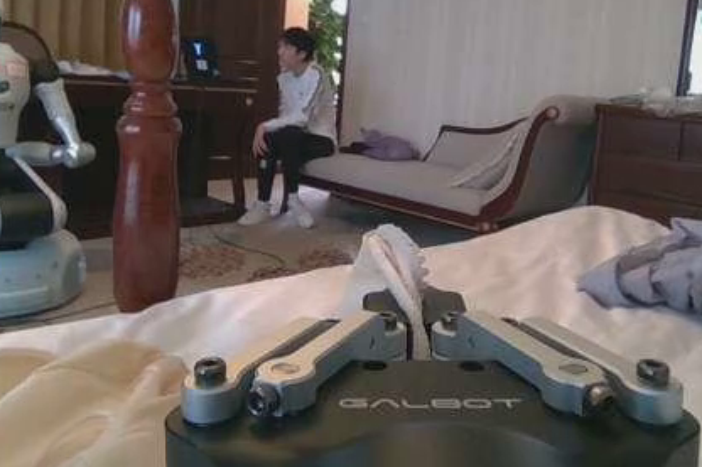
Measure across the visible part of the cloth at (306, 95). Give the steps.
True size ≈ 40.2 cm
Edges: (301, 127), (313, 63)
Apparent size = sqrt((313 - 301)^2 + (127 - 63)^2) = 65 px
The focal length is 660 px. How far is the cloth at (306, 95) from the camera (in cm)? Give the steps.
Depth = focal length * true size / apparent size = 660 * 40.2 / 65 = 408.2 cm
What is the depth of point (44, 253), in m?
2.307
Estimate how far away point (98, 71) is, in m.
3.234
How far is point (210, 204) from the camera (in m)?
3.916
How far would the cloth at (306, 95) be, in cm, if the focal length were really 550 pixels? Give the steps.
Depth = focal length * true size / apparent size = 550 * 40.2 / 65 = 340.2 cm
